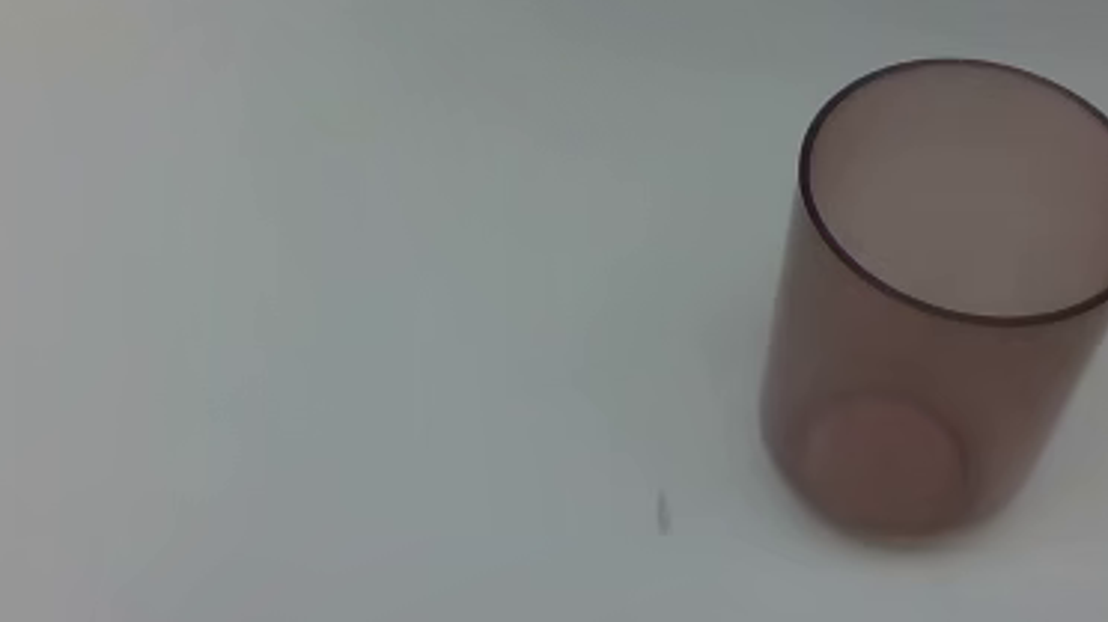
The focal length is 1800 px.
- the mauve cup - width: 6.4 centimeters
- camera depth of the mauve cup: 38.8 centimeters
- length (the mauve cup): 10.3 centimeters
